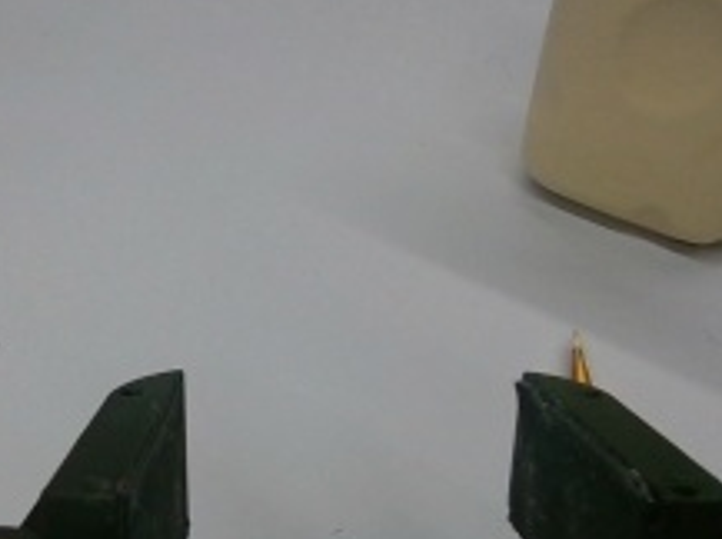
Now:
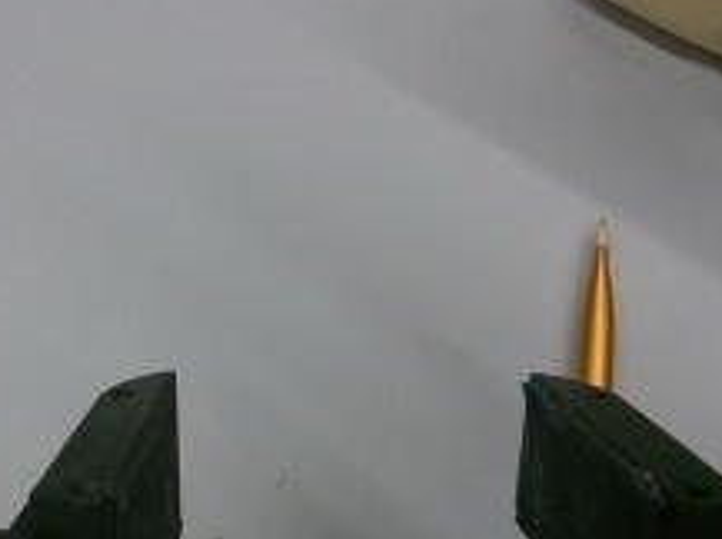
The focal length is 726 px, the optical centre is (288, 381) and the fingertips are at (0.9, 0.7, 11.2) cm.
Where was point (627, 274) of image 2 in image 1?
[599, 370]
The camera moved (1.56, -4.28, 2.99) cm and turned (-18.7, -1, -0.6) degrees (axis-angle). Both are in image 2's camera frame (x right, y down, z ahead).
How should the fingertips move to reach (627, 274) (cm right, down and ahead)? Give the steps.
Same point in image 1: (599, 370)
Lens distortion: small
Without the rotation = (599, 370) rotated by (18.7, 1, 0.6) degrees = (635, 126)
Disparity in y = 126 − 274 = -148 px
Pixels from centre = 126 − 381 = -255 px
Depth = (focal length × move down − pixels from centre × move ahead) ÷ disparity = (726 × (-4.28) − (-255) × 2.99) ÷ (-148) = (-3107.28 − (-762.45)) ÷ (-148) = -2344.83 ÷ (-148) = 15.8 cm
Right of the camera = (x − centre x) × depth ÷ focal length = (627 − 288) × 15.8 ÷ 726 = 7.4 cm
Down from the camera = (y − centre y) × depth ÷ focal length = (274 − 381) × 15.8 ÷ 726 = -2.3 cm
Offset = (right, down, depth) − fingertips = (7.4, -2.3, 15.8) − (0.9, 0.7, 11.2) = (6.5, -3.0, 4.6) cm
Is that point where the fingertips would close? no
